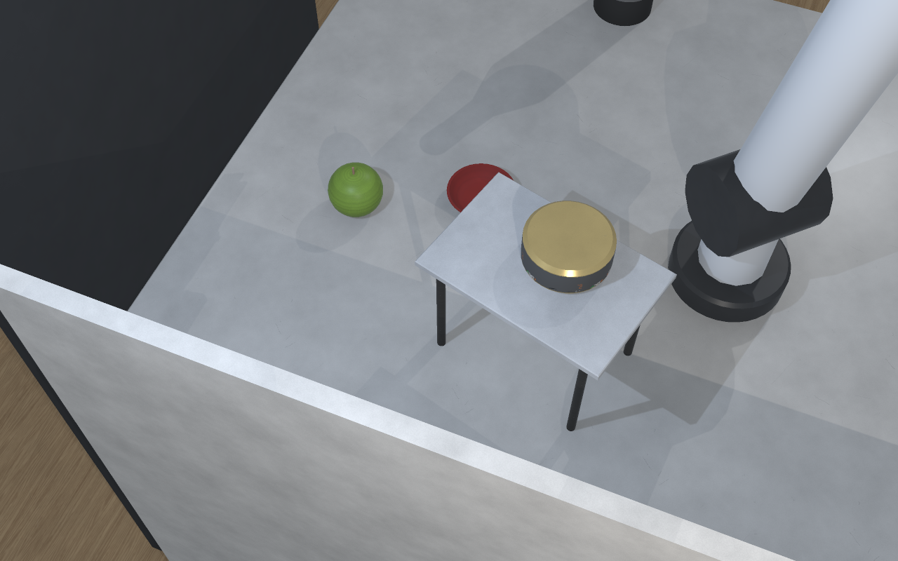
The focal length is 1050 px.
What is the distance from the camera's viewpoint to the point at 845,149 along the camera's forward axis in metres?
1.239

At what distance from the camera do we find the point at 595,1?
135.7 cm

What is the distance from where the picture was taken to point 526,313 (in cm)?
93.9

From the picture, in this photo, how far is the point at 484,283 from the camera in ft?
3.139

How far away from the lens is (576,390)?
96.8 cm

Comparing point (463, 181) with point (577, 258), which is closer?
point (577, 258)

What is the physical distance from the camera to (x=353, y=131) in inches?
49.35

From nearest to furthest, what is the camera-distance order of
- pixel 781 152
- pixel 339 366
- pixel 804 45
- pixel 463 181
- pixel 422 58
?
pixel 804 45 → pixel 781 152 → pixel 339 366 → pixel 463 181 → pixel 422 58

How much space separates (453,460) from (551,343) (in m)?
0.174

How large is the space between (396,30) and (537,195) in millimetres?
440

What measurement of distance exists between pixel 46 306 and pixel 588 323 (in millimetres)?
463

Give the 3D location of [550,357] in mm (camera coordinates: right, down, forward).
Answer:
(105, 80, 1083)

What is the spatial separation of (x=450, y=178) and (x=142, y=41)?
434 millimetres

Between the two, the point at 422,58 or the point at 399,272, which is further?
the point at 422,58

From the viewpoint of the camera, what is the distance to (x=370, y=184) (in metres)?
1.145

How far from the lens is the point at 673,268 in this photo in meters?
1.113

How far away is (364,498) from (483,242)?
0.259 m

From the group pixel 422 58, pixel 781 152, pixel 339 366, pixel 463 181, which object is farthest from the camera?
pixel 422 58

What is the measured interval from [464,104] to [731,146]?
323 millimetres

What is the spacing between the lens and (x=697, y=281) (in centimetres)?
109.3

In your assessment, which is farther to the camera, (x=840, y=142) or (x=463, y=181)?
(x=463, y=181)

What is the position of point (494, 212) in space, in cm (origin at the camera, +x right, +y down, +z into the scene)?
(4.3, -6.5, 100.2)

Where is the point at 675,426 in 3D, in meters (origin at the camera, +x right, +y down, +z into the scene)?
(0.224, 0.145, 1.040)
